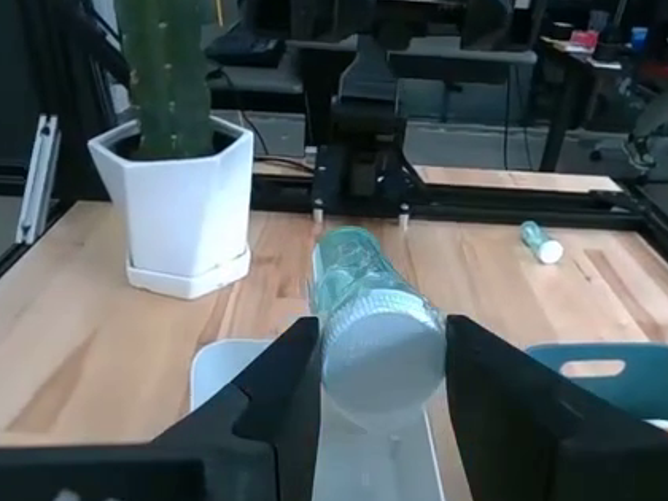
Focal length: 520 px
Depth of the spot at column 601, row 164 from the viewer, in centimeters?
321.0
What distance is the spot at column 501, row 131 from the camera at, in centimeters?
350.2
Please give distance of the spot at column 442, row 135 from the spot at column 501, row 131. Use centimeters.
41.4
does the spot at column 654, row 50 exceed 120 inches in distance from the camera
Nope
